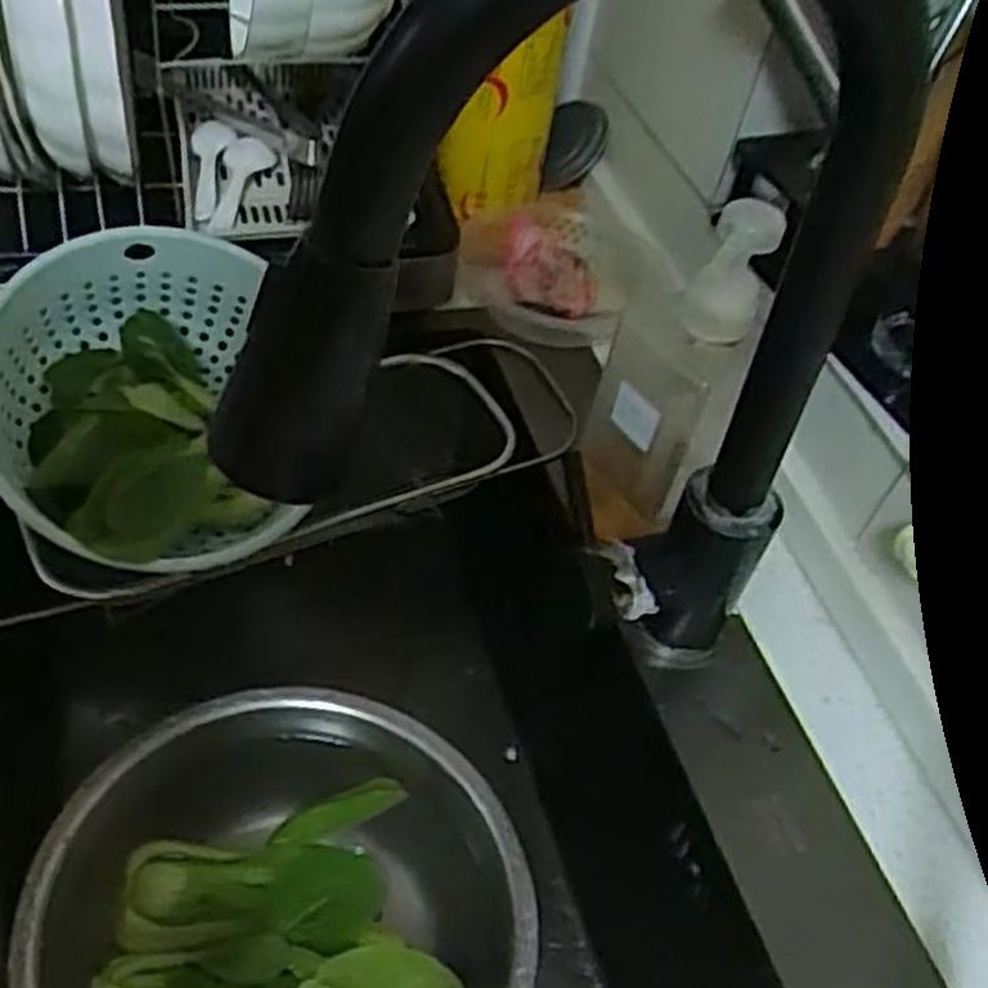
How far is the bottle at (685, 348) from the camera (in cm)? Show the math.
Edge pixels: (733, 201), (613, 541)
True size ~ 18.6 cm
Apparent size = sqrt((733 - 613)**2 + (541 - 201)**2) = 361 px
Focal length ~ 990 px
Depth = focal length * true size / apparent size = 990 * 18.6 / 361 = 51.0 cm
